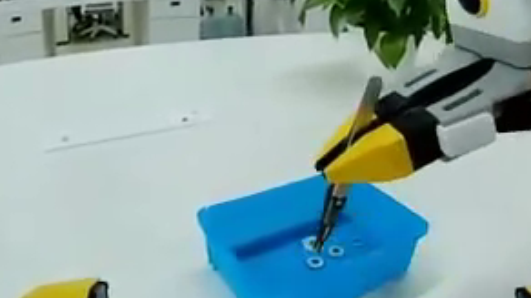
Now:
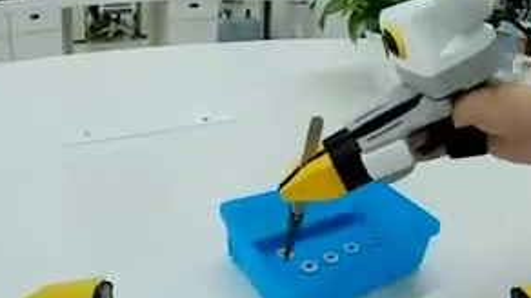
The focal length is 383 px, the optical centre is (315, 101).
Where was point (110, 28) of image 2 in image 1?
[92, 28]
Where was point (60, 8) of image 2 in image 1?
[42, 9]
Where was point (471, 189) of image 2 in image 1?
[465, 189]
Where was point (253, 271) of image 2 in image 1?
[235, 280]
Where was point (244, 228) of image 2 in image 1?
[225, 234]
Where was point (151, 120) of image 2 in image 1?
[131, 123]
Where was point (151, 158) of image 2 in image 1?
[131, 163]
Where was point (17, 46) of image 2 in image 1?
out of view
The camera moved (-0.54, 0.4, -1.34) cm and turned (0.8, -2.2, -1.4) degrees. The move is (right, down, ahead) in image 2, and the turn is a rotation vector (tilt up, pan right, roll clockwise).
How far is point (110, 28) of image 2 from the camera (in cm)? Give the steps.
Same point in image 1: (92, 28)
Lens distortion: too large to triangulate
Depth ≈ 431.9 cm
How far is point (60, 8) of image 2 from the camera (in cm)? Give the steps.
Same point in image 1: (42, 9)
Lens distortion: too large to triangulate
Depth ≈ 207.6 cm
